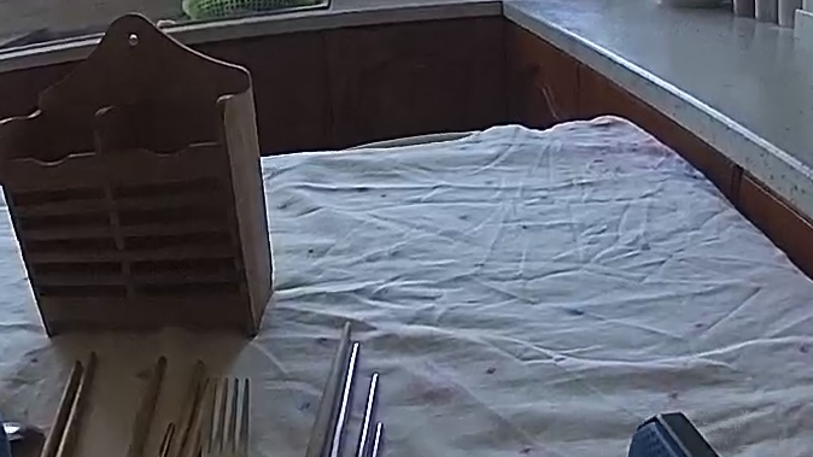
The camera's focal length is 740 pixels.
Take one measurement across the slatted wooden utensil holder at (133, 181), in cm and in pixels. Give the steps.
Real span: about 19.0 cm
Opposite edges: (113, 25), (147, 329)
Span in the image = sqrt((147 - 113)^2 + (329 - 25)^2) = 306 px
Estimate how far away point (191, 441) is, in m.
0.34
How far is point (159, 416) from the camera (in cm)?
36.1
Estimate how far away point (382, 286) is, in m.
0.47
